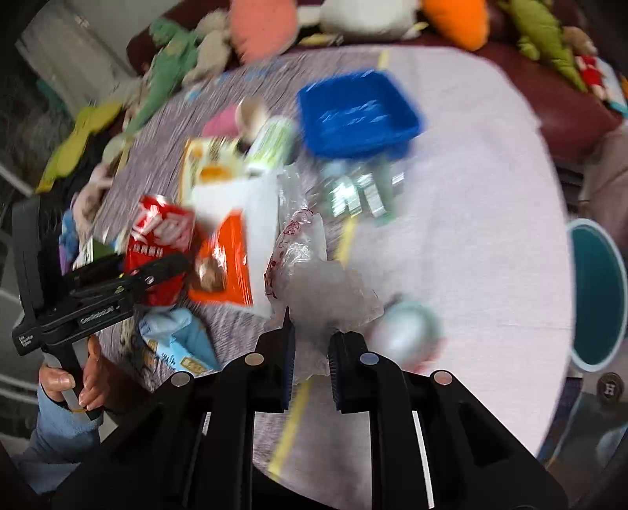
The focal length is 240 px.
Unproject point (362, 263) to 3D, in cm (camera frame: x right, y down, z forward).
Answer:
(4.6, 1.0, 21.2)

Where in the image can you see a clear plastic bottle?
[361, 192]

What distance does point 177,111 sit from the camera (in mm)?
499

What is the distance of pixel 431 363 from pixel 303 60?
0.569m

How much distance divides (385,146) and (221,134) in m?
0.218

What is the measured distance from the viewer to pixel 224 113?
0.279m

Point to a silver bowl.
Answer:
(404, 337)

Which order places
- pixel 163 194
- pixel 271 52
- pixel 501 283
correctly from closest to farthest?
pixel 501 283
pixel 163 194
pixel 271 52

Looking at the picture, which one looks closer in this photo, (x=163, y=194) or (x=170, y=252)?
(x=170, y=252)

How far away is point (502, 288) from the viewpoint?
16.3cm

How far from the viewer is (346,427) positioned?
163 millimetres

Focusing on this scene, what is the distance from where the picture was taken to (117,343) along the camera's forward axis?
0.885ft

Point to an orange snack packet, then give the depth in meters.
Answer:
[224, 267], 0.190 meters

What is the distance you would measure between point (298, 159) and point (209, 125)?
152mm

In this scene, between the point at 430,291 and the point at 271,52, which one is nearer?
the point at 430,291

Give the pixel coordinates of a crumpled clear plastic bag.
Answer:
[310, 275]

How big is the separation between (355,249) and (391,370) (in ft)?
0.512

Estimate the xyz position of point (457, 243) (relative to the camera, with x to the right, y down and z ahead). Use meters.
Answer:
(0.135, -0.008, 0.191)

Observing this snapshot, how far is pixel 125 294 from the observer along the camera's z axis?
0.401ft

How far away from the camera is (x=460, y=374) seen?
15.1 cm

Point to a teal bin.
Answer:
(597, 294)

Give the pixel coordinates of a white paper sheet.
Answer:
[255, 200]

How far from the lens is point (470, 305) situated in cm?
16.9
